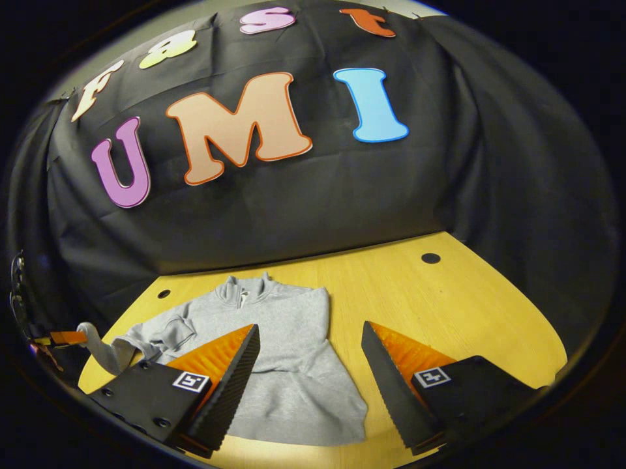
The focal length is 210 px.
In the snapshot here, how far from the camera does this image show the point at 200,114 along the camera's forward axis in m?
0.426

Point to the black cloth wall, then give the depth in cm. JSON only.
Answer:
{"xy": [314, 196], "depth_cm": 56.2}

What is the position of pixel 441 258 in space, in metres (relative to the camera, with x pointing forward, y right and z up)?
(0.483, 0.347, -0.070)

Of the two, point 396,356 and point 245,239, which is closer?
point 396,356

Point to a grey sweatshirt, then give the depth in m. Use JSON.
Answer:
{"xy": [295, 365], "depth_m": 0.252}

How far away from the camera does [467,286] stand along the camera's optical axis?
1.179ft

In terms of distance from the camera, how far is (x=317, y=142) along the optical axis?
1.713 ft

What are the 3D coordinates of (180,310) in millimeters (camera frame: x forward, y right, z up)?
(439, -349, -226)

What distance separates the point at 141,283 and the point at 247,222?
54.9 centimetres

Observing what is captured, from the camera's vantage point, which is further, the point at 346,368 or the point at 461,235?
the point at 461,235

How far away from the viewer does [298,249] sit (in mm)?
607

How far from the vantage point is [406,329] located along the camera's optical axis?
0.306 meters

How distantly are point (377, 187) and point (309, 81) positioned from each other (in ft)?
1.379

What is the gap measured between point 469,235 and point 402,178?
0.379 metres

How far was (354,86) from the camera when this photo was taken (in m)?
0.474

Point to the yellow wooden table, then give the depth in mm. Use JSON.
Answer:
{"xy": [463, 312], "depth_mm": 297}

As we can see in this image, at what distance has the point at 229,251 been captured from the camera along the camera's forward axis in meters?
0.601

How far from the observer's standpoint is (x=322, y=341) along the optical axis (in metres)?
0.292

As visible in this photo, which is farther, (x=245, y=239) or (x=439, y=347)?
(x=245, y=239)

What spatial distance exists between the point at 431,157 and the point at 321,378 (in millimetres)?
691
